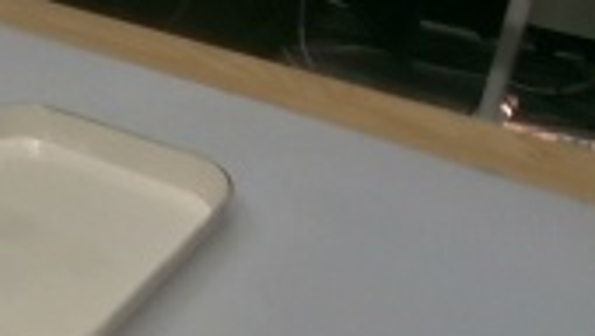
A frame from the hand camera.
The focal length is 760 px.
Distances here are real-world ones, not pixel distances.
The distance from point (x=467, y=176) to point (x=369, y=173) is 5cm.
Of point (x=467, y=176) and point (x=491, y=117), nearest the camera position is point (x=467, y=176).
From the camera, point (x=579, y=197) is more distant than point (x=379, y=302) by 12cm.
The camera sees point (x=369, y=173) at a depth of 41cm.
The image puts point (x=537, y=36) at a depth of 176cm.
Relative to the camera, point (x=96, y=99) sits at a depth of 44cm.
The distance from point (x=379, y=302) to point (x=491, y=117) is 159cm.
